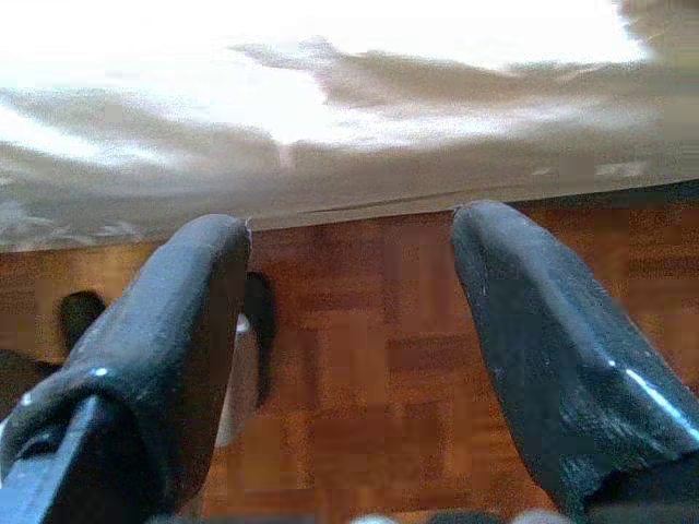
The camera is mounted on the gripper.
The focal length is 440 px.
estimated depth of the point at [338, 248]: 731 mm
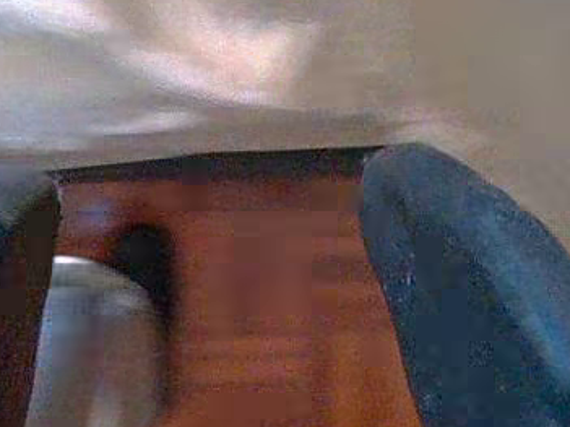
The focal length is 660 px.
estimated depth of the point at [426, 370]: 79 mm
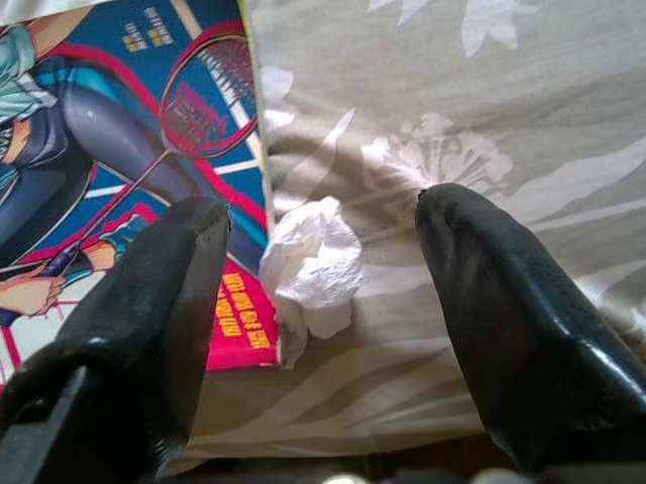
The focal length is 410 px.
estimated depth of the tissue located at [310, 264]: 127 mm
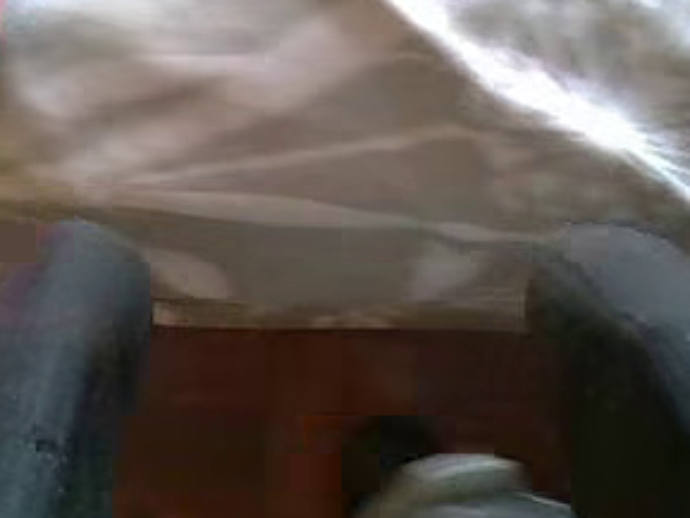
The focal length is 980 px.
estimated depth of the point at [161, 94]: 240 mm
